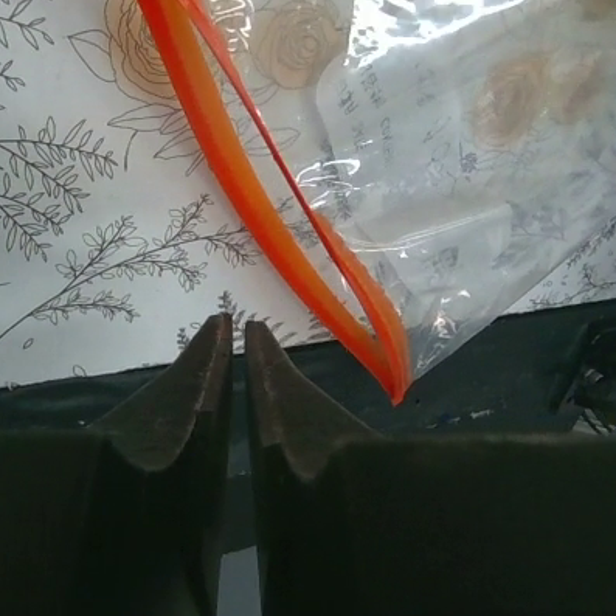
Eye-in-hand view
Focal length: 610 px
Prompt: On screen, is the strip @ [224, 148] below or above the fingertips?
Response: above

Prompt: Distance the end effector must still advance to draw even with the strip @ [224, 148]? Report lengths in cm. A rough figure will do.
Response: 6

